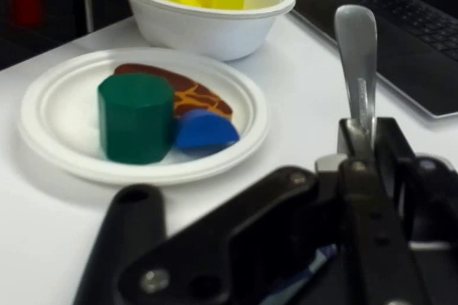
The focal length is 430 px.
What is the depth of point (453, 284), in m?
0.085
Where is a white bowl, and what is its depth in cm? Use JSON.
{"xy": [220, 33], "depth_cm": 32.7}
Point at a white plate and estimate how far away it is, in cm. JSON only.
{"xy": [59, 101], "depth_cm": 27.3}
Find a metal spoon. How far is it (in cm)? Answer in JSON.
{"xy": [353, 16], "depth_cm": 18.2}
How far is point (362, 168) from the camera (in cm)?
12.6
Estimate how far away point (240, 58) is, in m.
0.371
